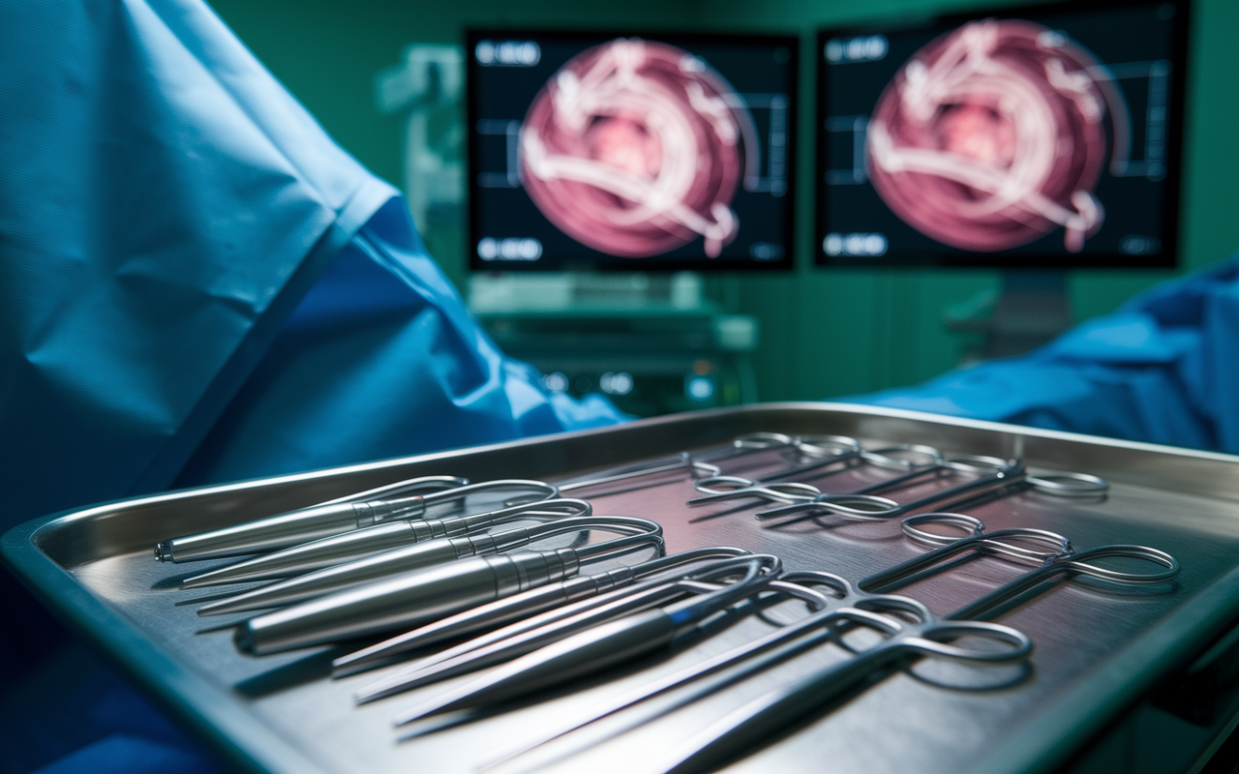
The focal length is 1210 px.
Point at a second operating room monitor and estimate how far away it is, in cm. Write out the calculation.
Pixel: (631, 151)
Opposite edges: (469, 149), (792, 154)
Size in pixels = sqrt((792 - 469)^2 + (154 - 149)^2) = 323 px
True size: about 55.0 cm
Distance from the camera = focal length * true size / size in pixels = 1210 * 55.0 / 323 = 206.0 cm
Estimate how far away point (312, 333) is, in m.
0.961
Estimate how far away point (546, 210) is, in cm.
205.4
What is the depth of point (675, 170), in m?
2.068
